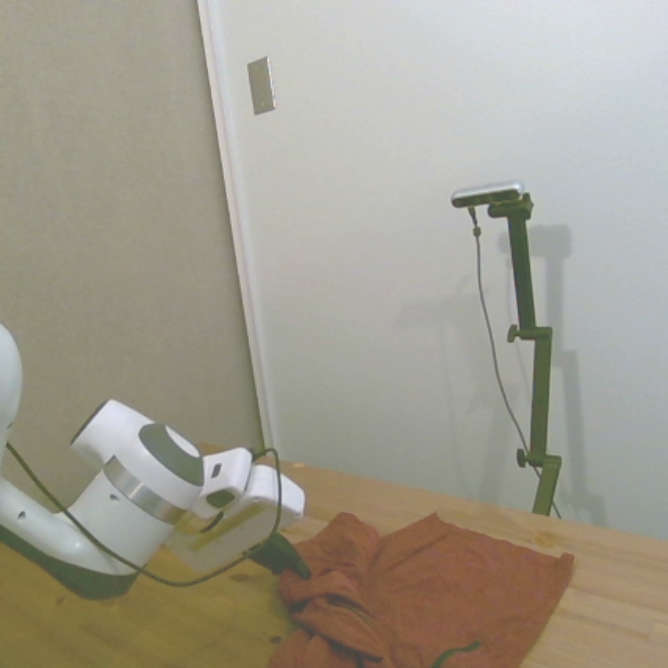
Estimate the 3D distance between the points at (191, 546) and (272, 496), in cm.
16.0
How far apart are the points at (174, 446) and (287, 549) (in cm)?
25.7
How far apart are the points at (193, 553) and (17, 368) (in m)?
0.39
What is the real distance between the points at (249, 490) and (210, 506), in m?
0.05
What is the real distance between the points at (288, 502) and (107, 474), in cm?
21.2
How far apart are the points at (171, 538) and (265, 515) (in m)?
0.14
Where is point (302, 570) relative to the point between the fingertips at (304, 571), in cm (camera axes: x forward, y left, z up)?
-1.6, 0.2, 0.7
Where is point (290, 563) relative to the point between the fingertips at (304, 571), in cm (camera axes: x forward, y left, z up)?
-2.5, 1.9, 1.8
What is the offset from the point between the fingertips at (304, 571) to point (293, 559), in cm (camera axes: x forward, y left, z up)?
-2.4, 1.5, 2.4
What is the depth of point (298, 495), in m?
0.73
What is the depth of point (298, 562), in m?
0.80
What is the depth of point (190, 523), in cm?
71.5
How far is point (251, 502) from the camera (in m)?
0.72
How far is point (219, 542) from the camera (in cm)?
77.1
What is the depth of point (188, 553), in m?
0.79
